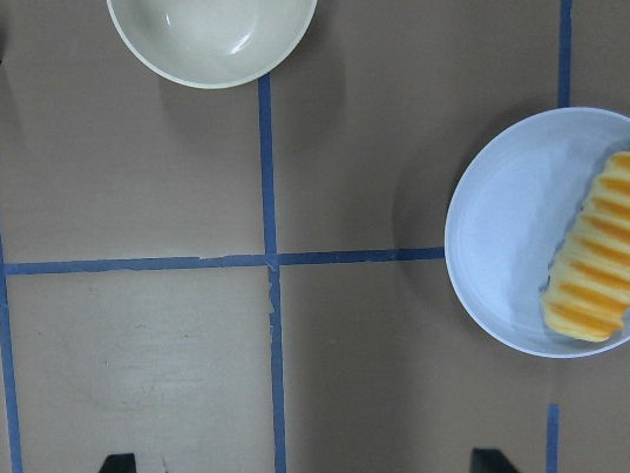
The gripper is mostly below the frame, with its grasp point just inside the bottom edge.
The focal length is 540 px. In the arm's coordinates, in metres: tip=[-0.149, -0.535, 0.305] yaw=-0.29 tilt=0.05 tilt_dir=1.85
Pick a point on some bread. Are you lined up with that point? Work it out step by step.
Bread: at (595, 284)
Going straight down, the gripper lands at: (284, 306)
Error right in the image ~ 0.241 m
Error up in the image ~ 0.018 m
Image right, in the arm's axes = (cos(yaw), sin(yaw)) = (cos(-0.29), sin(-0.29)) = (0.958, -0.286)
Image up, in the arm's axes = (-sin(yaw), cos(yaw)) = (0.286, 0.958)
Move = error right * image right + error up * image up = 0.241 * (0.958, -0.286) + 0.018 * (0.286, 0.958) = (0.236, -0.052) m
Goal = tip + move = (-0.149, -0.535) + (0.236, -0.052) = (0.087, -0.587) m
Length of the move = sqrt(0.236**2 + (-0.052)**2) = 0.242 m
Lined up (within 0.02 m)? 0.242 >= 0.02, so no
